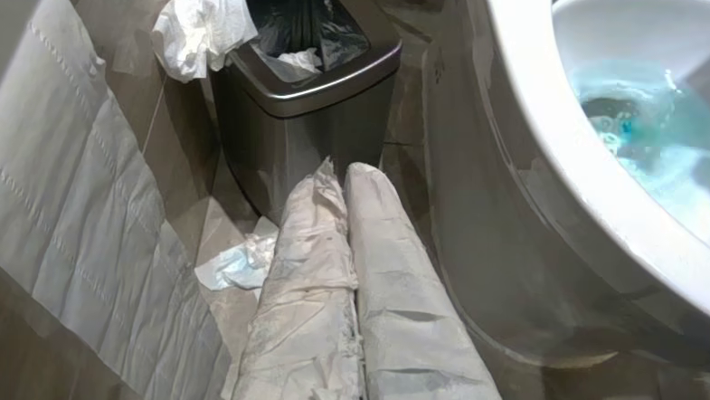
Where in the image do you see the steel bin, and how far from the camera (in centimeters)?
(301, 95), 61.5 centimeters

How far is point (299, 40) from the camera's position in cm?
79.7

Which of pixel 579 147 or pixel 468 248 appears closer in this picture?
pixel 579 147

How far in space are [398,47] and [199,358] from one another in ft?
1.29

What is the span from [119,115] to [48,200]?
7.7 cm

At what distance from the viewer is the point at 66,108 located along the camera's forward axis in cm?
21.7

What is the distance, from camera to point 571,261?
0.47m

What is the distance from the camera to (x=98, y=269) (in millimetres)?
263

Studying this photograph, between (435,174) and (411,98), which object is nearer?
(435,174)

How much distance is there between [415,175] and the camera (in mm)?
989

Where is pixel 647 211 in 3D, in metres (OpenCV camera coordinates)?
(0.190, 0.008, 0.407)

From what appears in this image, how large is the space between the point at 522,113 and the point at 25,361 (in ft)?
1.30

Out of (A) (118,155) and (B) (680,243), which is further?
(B) (680,243)

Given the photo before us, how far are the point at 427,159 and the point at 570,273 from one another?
53.2 centimetres

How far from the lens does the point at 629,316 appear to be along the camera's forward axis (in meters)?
0.46

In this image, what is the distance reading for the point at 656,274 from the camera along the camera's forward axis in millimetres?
383

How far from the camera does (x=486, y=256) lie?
0.76 metres

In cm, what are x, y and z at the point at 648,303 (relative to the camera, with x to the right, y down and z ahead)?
(19.5, 7.0, 41.2)
